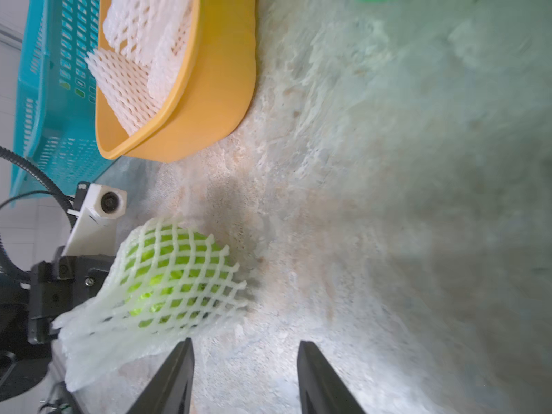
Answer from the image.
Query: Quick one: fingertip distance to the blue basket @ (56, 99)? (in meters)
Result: 0.269
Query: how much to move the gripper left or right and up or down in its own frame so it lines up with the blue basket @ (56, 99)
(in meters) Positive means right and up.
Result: [-0.181, 0.085]
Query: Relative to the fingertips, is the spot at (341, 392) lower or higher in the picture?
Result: lower
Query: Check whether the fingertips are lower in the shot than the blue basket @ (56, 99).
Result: yes
